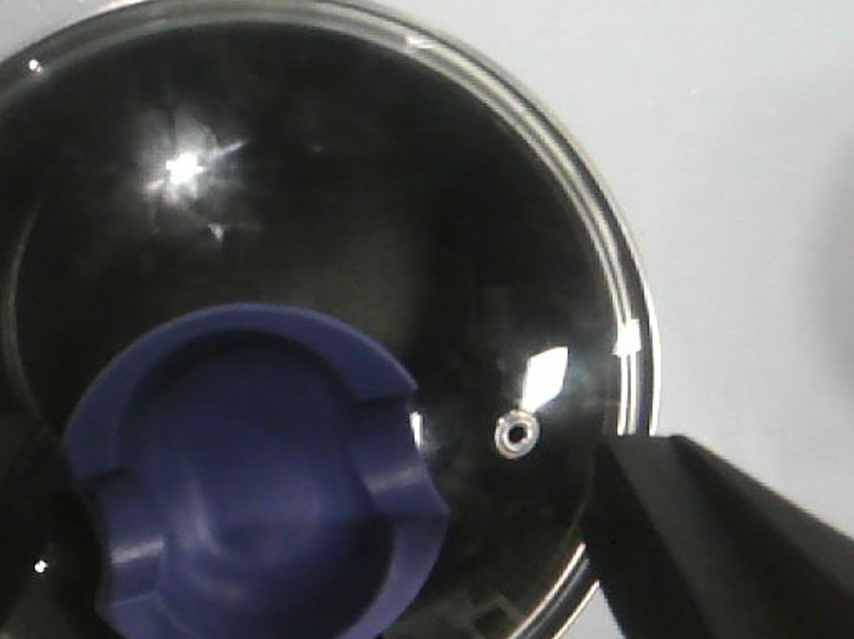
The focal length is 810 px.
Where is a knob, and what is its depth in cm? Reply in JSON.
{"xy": [248, 490], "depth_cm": 12.8}
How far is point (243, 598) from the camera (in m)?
0.13
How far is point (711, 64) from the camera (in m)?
0.26
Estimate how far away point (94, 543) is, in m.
0.14
